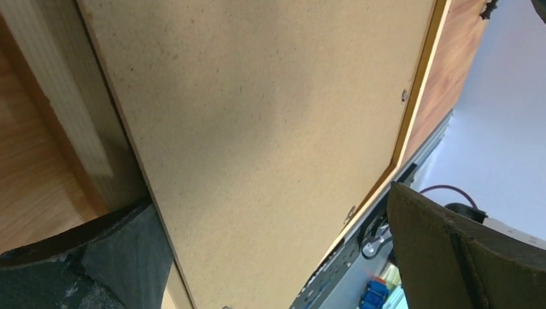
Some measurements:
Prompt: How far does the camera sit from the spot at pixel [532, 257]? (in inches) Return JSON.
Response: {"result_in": 2.8}

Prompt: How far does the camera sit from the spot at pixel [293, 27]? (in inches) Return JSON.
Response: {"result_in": 6.5}

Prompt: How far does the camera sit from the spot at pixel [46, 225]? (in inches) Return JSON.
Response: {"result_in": 5.0}

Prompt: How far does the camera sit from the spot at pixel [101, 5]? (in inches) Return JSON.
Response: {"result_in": 3.7}

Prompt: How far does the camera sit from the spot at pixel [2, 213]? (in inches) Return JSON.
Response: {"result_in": 4.5}

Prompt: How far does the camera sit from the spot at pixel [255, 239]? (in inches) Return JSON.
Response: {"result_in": 9.0}

